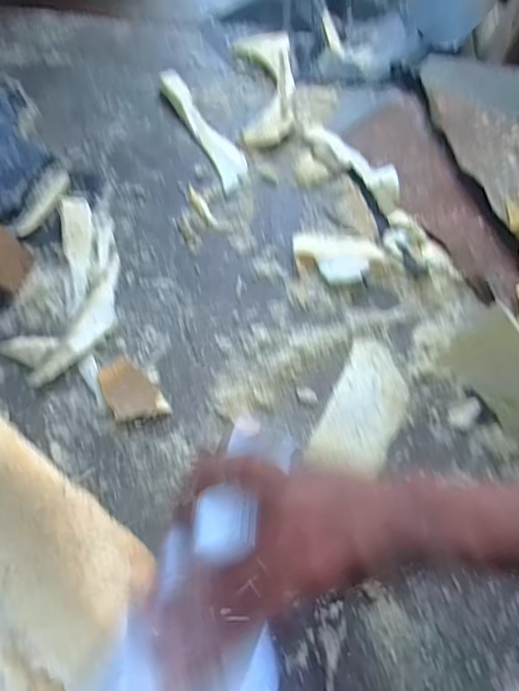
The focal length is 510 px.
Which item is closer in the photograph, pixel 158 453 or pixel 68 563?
pixel 68 563

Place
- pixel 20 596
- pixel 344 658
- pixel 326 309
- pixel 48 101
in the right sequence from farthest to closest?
pixel 48 101
pixel 326 309
pixel 344 658
pixel 20 596

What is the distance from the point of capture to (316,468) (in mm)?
549

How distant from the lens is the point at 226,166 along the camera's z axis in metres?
0.708

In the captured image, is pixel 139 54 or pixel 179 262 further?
pixel 139 54

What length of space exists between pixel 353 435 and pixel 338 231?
0.892 feet

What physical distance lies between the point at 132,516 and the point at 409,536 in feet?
1.062

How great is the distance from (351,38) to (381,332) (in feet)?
1.687

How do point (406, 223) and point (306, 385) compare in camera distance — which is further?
point (406, 223)

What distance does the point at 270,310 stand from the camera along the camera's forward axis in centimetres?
62.8

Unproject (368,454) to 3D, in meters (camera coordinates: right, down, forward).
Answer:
(0.117, 0.118, 0.554)

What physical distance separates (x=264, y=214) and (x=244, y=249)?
0.060 m

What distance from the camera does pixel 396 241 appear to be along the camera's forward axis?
2.165ft

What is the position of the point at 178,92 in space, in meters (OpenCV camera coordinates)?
(-0.116, -0.362, 0.733)

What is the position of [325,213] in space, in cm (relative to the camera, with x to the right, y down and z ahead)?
(8.8, -17.7, 68.7)

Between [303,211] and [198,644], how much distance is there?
1.799ft

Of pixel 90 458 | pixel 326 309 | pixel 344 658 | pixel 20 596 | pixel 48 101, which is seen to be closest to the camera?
pixel 20 596

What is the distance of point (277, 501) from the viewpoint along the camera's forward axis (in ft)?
0.960

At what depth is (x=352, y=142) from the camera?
2.391 ft

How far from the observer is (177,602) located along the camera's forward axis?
26.7 centimetres

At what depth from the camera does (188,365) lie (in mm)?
594

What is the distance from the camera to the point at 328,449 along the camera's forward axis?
0.557m

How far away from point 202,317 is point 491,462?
36.6 cm
